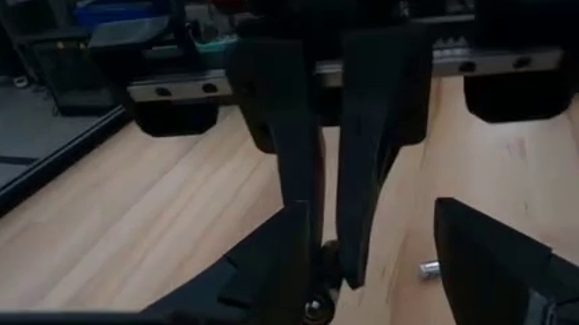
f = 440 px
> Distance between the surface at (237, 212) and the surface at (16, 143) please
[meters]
approximately 2.799 meters
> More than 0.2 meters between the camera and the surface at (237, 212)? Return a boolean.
true
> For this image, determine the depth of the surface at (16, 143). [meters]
approximately 2.701 meters
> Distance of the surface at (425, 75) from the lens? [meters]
approximately 0.145 meters
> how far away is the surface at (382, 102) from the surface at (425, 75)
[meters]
approximately 0.021 meters
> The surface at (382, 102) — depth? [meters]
approximately 0.137 meters
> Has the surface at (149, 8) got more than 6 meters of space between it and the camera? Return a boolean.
false
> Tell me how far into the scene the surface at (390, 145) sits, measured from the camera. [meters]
approximately 0.149 meters
